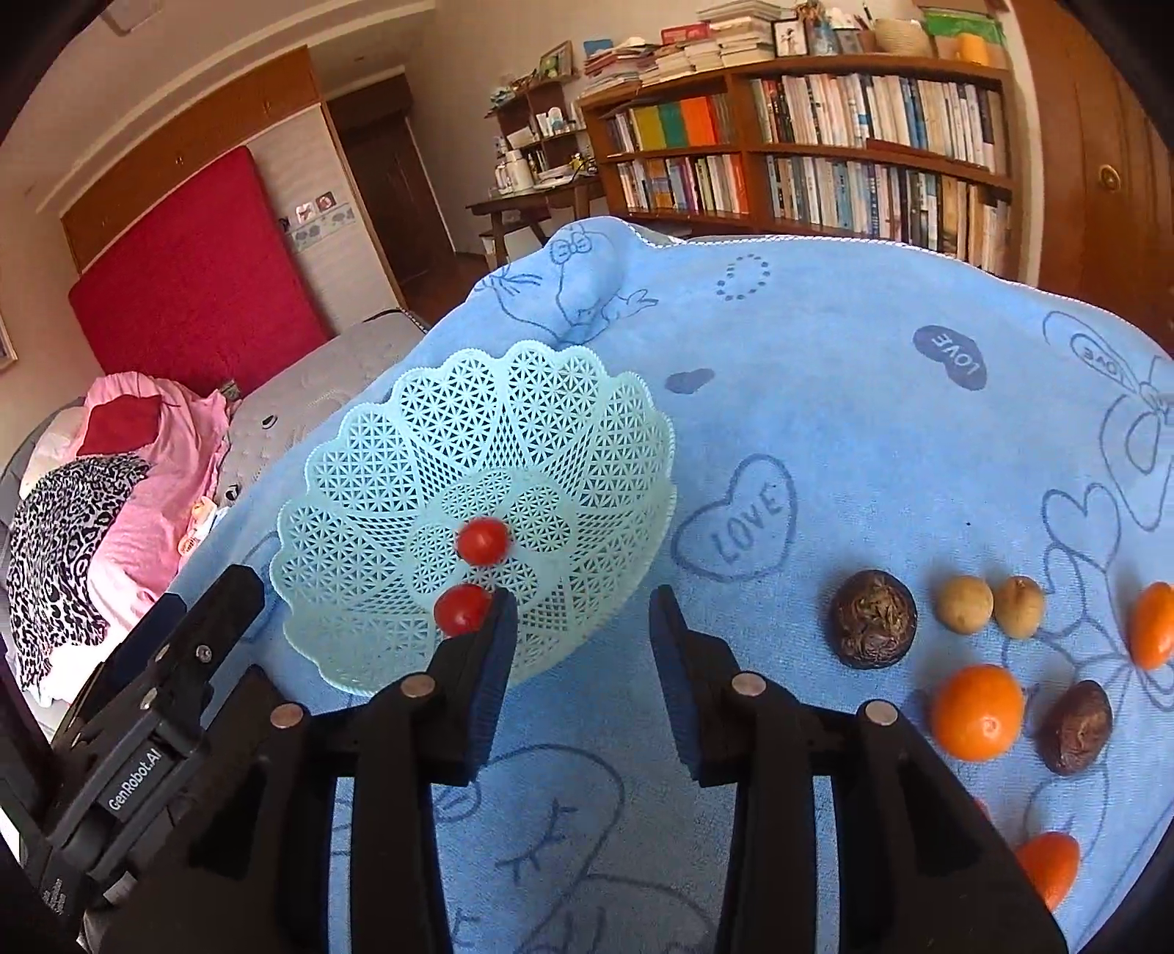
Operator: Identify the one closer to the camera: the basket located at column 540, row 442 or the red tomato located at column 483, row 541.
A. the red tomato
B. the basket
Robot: A. the red tomato
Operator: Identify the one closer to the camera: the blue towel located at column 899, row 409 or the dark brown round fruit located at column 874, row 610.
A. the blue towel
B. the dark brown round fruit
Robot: B. the dark brown round fruit
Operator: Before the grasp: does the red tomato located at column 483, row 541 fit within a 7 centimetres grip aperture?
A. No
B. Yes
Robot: B. Yes
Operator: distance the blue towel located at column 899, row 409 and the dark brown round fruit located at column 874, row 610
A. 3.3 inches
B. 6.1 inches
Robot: B. 6.1 inches
